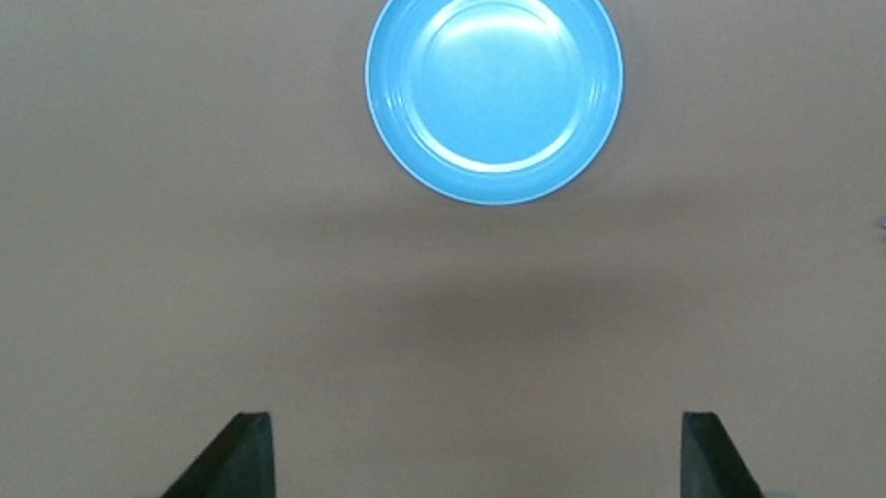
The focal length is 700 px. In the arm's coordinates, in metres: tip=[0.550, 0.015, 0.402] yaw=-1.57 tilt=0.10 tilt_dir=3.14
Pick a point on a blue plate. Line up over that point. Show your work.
Blue plate: at (494, 72)
Going straight down, the gripper lands at: (510, 150)
Gap right in the image ≈ -0.011 m
Gap up in the image ≈ 0.062 m
Image right, in the arm's axes = (cos(yaw), sin(yaw)) = (cos(-1.57), sin(-1.57)) = (0.001, -1.000)
Image up, in the arm's axes = (-sin(yaw), cos(yaw)) = (1.000, 0.001)
Move = gap right × image right + gap up × image up = -0.011 × (0.001, -1.000) + 0.062 × (1.000, 0.001) = (0.062, 0.011) m
Goal = tip + move = (0.550, 0.015) + (0.062, 0.011) = (0.612, 0.026) m
Length of the move = √(0.062² + 0.011²) = 0.063 m
Lined up before moving (within 0.02 m)? 0.063 ≥ 0.02, so no
